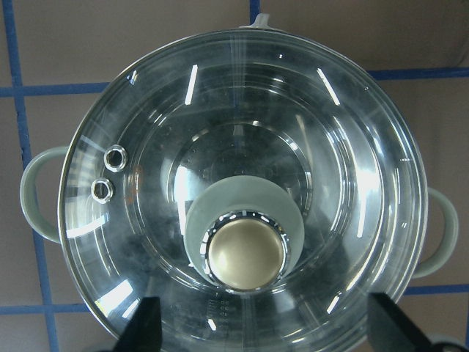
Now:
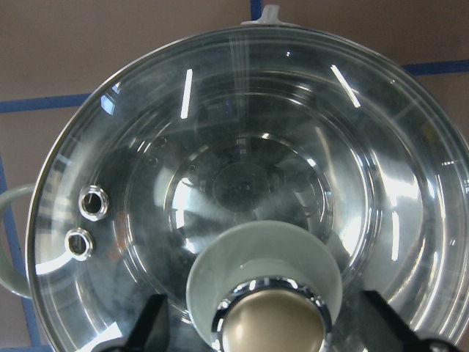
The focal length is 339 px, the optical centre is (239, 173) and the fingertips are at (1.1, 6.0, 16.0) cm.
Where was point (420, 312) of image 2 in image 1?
[371, 279]
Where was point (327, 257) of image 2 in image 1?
[294, 208]
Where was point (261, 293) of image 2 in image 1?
[239, 220]
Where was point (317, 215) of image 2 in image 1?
[299, 193]
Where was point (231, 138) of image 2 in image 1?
[227, 124]
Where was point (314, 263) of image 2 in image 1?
[283, 211]
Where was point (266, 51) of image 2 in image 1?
[260, 49]
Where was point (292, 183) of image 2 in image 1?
[278, 165]
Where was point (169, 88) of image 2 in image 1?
[179, 74]
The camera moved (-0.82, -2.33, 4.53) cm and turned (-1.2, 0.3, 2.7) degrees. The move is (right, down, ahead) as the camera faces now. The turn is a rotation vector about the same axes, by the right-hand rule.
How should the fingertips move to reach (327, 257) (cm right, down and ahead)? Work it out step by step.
Same point in image 1: (294, 208)
Lens distortion: small
With the camera's turn undone = (294, 208) rotated by (1.2, -0.3, -2.7) degrees = (293, 198)
Parallax in y = 198 - 257 = -59 px
Pixels from centre = 198 - 173 = 25 px
Depth = (focal length * move down - pixels from centre * move ahead) / parallax = (339 * (-2.33) - 25 * 4.53) / (-59) = (-789.87 - 113.25) / (-59) = -903.12 / (-59) = 15.3 cm
Right of the camera = (x - centre x) * depth / focal length = (327 - 239) * 15.3 / 339 = 4.0 cm
Down from the camera = (y - centre y) * depth / focal length = (257 - 173) * 15.3 / 339 = 3.8 cm
Offset = (right, down, depth) - fingertips = (4.0, 3.8, 15.3) - (1.1, 6.0, 16.0) = (2.9, -2.2, -0.7) cm
Between the fingers? no
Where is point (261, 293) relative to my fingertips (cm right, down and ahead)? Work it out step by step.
Same point in image 1: (239, 220)
Lens distortion: small
With the camera's turn undone = (239, 220) rotated by (1.2, -0.3, -2.7) degrees = (239, 213)
Parallax in y = 213 - 293 = -80 px
Pixels from centre = 213 - 173 = 40 px
Depth = (focal length * move down - pixels from centre * move ahead) / parallax = (339 * (-2.33) - 40 * 4.53) / (-80) = (-789.87 - 181.2) / (-80) = -971.07 / (-80) = 12.1 cm
Right of the camera = (x - centre x) * depth / focal length = (261 - 239) * 12.1 / 339 = 0.8 cm
Down from the camera = (y - centre y) * depth / focal length = (293 - 173) * 12.1 / 339 = 4.3 cm
Offset = (right, down, depth) - fingertips = (0.8, 4.3, 12.1) - (1.1, 6.0, 16.0) = (-0.3, -1.7, -3.9) cm
Between the fingers? no
